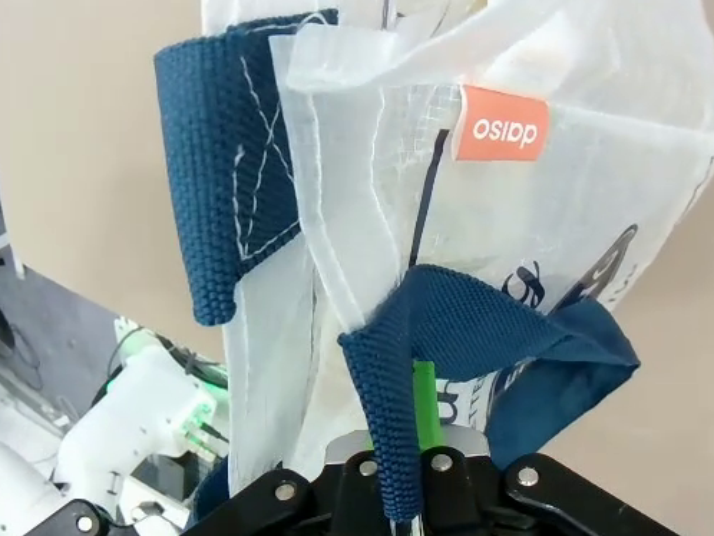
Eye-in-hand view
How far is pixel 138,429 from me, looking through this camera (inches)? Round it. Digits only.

27

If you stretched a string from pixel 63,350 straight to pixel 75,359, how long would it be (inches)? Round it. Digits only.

3

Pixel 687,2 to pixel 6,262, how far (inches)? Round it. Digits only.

108

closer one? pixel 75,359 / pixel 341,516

pixel 341,516

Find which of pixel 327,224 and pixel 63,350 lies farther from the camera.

pixel 63,350

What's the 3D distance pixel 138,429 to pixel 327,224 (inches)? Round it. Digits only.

28

